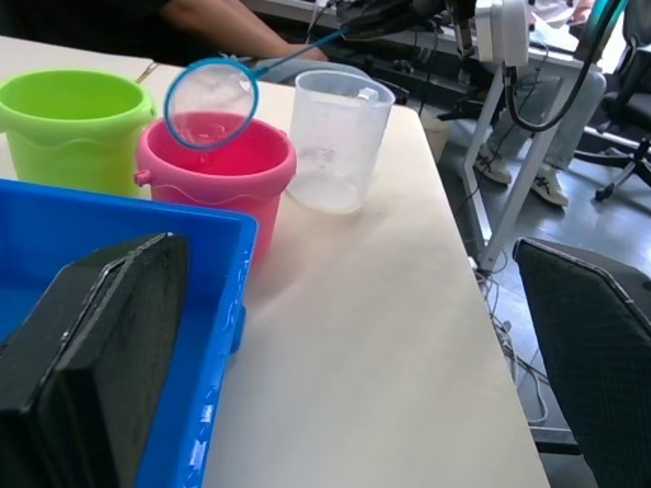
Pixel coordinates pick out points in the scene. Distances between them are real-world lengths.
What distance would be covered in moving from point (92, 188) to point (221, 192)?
119 millimetres

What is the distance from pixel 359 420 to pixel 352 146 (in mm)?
229

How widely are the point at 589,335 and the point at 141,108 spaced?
1.148 ft

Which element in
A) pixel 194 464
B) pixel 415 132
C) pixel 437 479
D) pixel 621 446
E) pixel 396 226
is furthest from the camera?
pixel 415 132

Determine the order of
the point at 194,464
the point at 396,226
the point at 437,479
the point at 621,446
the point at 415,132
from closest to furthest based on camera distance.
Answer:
the point at 621,446, the point at 194,464, the point at 437,479, the point at 396,226, the point at 415,132

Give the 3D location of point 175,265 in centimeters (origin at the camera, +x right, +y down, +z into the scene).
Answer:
(-2.8, 0.4, 9.4)

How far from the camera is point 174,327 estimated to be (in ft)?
0.310

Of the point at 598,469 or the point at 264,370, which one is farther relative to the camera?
the point at 264,370

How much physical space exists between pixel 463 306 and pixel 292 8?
1.058 metres

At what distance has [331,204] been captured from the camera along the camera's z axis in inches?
17.74

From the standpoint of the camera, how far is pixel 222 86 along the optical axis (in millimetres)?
354

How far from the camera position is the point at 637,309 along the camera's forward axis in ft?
0.223

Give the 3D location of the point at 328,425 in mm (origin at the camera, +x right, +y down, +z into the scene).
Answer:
(1, 97, 269)

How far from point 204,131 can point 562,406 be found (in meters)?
0.324

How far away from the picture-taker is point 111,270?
2.92 inches

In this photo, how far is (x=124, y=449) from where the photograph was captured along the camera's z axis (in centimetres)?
6.9

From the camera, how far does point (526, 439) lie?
11.02 inches

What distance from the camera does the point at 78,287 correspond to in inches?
2.76

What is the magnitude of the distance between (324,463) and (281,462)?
2.1 centimetres

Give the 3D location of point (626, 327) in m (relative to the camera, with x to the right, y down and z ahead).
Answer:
(0.042, 0.012, 0.068)

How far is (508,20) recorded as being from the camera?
26.2cm

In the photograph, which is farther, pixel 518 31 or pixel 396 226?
pixel 396 226

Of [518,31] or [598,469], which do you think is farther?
[518,31]
